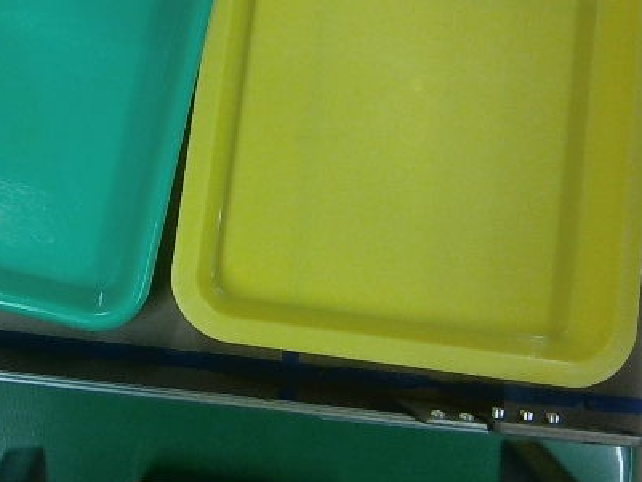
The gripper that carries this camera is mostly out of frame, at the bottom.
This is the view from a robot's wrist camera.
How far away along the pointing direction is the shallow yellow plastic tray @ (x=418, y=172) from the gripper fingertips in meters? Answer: 0.291 metres
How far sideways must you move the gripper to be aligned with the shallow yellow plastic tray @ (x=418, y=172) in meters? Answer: 0.110 metres to the right
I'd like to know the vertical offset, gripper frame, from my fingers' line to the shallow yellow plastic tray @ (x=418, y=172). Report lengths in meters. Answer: 0.038 metres up
